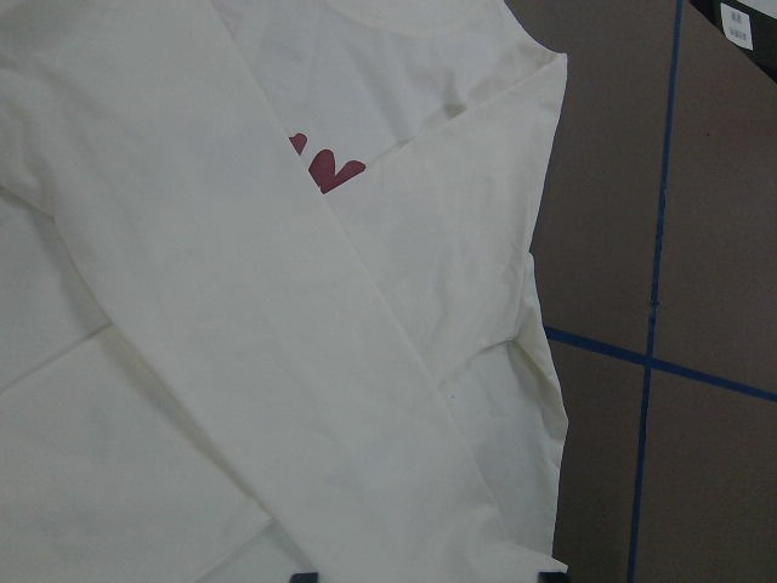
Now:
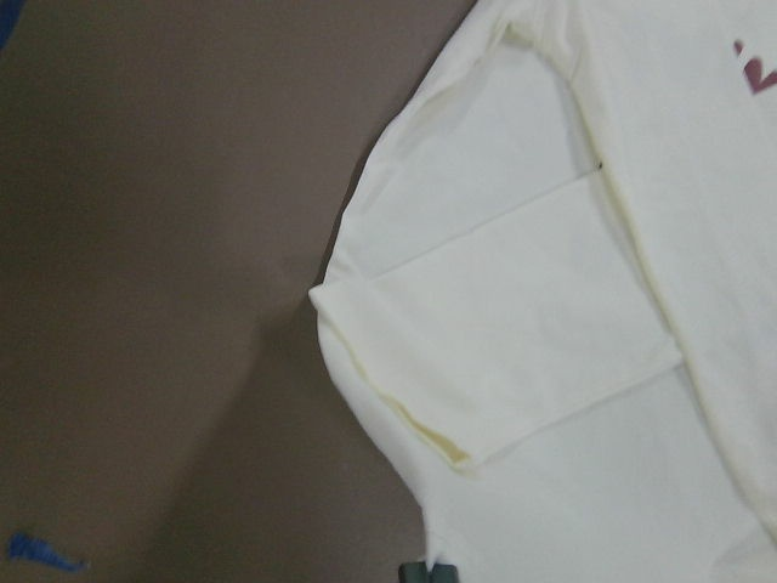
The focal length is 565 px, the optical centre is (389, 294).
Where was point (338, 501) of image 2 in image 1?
out of view
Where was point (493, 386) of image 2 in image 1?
out of view
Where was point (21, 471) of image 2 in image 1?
out of view
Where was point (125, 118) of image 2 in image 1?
out of view
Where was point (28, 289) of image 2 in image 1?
out of view
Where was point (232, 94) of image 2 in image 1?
out of view
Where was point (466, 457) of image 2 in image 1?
out of view
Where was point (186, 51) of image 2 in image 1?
out of view
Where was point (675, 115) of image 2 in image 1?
[223, 244]
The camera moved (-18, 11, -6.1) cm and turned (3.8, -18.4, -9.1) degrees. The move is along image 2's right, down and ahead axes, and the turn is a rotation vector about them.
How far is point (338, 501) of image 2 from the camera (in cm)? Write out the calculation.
In image 1: out of view, so can't triangulate
Estimated depth ≈ 32.1 cm
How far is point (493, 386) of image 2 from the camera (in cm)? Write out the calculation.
In image 1: out of view, so can't triangulate
Estimated depth ≈ 34.2 cm
